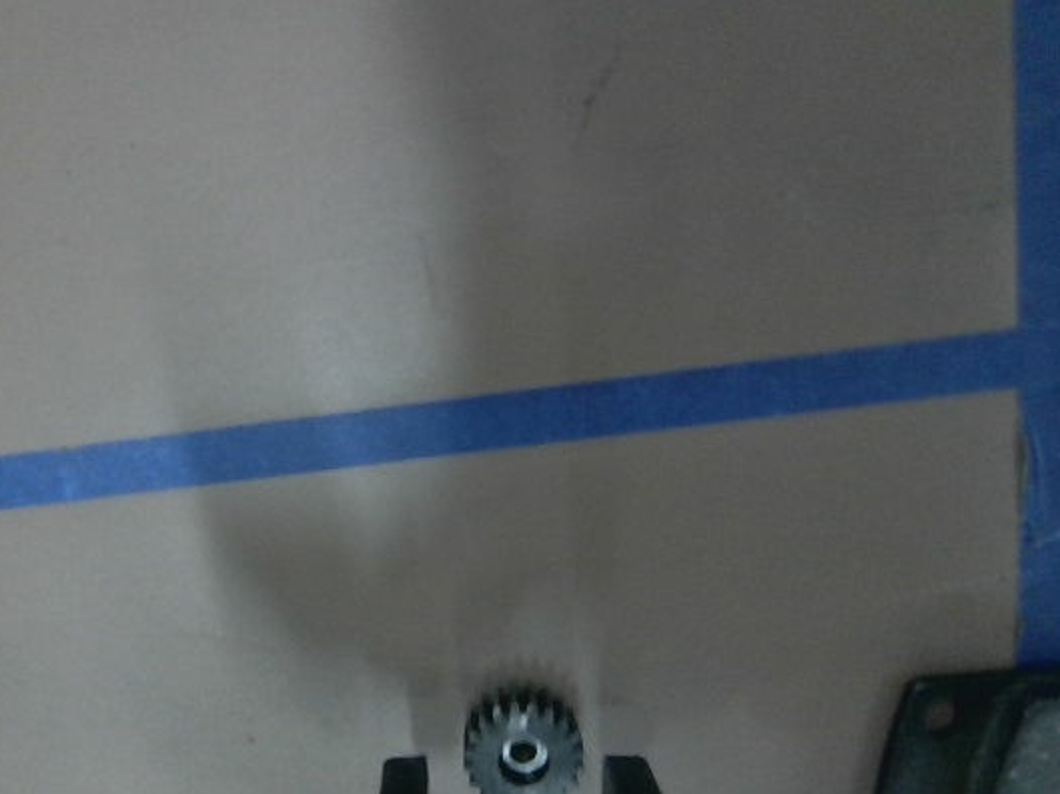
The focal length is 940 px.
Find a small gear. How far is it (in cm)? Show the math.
Location: (521, 742)
Opposite edges: (465, 751), (582, 751)
Apparent span = 582 - 465 = 117 px
True span ≈ 2.2 cm
Distance = focal length · true span / apparent span = 940 · 2.2 / 117 = 17.7 cm
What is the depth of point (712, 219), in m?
0.16
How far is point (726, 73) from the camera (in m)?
0.15
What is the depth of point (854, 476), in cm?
17.0
